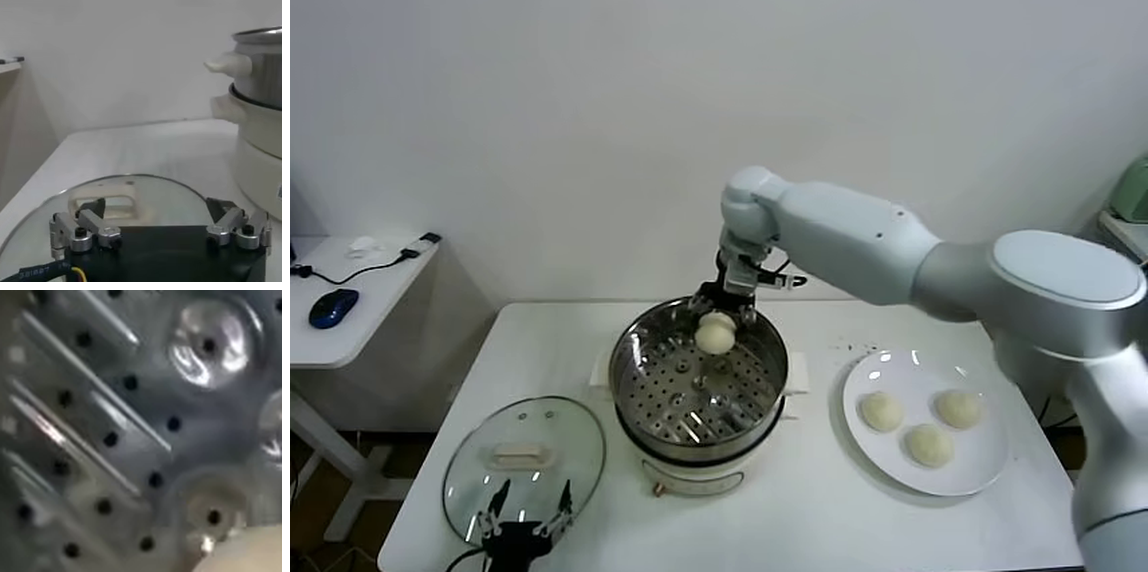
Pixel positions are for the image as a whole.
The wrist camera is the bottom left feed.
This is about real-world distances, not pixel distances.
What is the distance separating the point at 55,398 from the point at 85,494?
0.04 meters

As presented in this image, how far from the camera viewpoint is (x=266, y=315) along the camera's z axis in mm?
261

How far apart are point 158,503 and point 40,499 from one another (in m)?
0.05

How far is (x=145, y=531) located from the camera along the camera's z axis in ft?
0.86

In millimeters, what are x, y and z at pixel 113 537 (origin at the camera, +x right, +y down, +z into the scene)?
(-11, 45, 262)

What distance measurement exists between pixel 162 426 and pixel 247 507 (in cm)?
5.1

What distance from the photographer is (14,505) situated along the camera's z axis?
0.26 metres

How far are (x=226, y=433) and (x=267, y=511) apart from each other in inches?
1.52

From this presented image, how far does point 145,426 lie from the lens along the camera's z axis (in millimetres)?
262

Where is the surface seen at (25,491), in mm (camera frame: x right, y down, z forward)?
(-45, 25, 259)

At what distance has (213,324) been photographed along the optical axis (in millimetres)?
260

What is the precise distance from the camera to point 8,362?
257mm

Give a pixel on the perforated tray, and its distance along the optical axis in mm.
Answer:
(266,362), 262 mm

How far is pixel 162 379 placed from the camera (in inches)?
10.27

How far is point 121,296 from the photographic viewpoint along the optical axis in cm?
25.8
